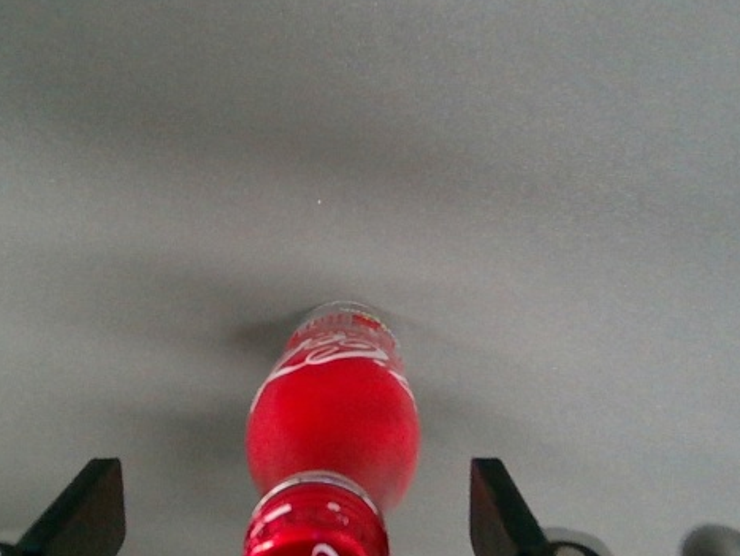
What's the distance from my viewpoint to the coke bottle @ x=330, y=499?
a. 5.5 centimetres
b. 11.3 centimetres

b

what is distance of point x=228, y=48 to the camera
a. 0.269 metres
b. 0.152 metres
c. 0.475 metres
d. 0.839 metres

a

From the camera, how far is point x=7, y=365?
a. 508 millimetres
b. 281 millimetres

b

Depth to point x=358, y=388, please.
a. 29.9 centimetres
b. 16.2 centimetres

b

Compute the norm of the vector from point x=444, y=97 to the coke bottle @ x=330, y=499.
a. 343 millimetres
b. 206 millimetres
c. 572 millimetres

b

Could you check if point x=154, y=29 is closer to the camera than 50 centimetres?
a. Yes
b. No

a

